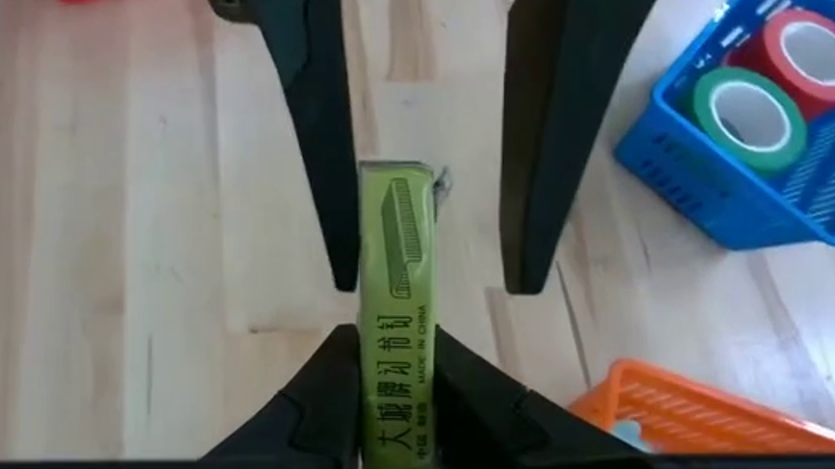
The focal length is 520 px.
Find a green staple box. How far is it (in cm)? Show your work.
Location: (397, 284)
Endpoints: (359, 319), (434, 319)
Span in pixels = 434 − 359 = 75 px
Physical span ≈ 1.2 cm
Distance from the camera = focal length × physical span / span in pixels = 520 × 1.2 / 75 = 8.3 cm
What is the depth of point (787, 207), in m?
0.246
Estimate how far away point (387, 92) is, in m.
0.303
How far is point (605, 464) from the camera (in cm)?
4.5
